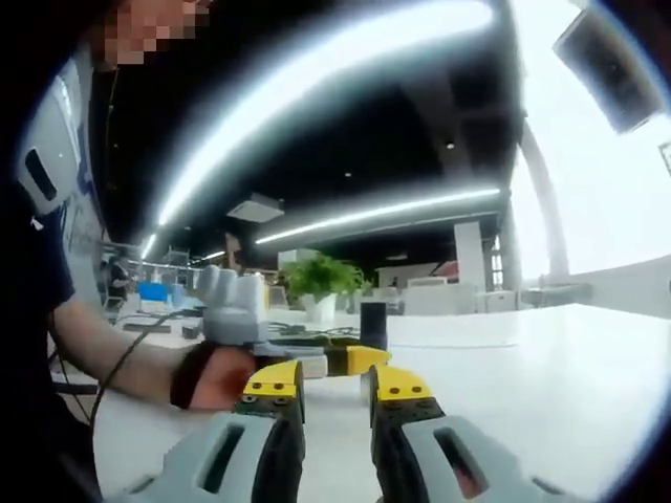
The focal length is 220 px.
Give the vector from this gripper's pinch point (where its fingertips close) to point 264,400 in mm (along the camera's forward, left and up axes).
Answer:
(-65, 40, 6)

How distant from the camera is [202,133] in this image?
6.454ft

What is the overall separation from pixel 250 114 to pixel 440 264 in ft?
16.260

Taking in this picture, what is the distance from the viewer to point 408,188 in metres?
3.542

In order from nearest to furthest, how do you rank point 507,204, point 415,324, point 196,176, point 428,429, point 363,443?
point 428,429, point 363,443, point 415,324, point 196,176, point 507,204

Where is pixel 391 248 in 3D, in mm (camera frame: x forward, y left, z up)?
(5481, -1140, 258)

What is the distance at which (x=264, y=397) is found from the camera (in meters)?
0.065

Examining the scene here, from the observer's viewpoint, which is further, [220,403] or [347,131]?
[347,131]

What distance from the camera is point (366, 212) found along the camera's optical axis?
166.25 inches

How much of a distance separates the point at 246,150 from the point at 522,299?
373.7cm

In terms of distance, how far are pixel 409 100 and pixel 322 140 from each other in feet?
3.850

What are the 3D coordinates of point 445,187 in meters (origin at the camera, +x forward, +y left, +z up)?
(3.436, -1.710, 1.247)

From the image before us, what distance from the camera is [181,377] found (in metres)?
0.144

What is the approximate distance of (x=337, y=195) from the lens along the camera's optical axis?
3.783 meters

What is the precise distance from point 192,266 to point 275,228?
238.0 cm

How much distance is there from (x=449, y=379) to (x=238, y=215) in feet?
14.840

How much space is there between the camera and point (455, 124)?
6.684 feet

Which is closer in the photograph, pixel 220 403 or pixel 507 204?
pixel 220 403

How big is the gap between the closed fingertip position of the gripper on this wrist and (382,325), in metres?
0.105

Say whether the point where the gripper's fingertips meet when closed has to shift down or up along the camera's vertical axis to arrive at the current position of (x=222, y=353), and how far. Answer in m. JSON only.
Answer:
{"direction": "down", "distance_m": 0.032}

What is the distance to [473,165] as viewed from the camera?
2.761 meters

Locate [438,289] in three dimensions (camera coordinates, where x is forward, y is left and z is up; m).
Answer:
(1.317, -0.588, -0.193)

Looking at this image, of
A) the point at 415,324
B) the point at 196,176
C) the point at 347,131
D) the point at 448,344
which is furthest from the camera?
the point at 196,176

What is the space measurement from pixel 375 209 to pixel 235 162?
8.711ft

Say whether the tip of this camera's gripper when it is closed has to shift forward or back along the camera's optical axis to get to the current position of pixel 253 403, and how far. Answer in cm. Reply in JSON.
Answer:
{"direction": "back", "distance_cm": 6.8}

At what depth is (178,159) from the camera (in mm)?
2290
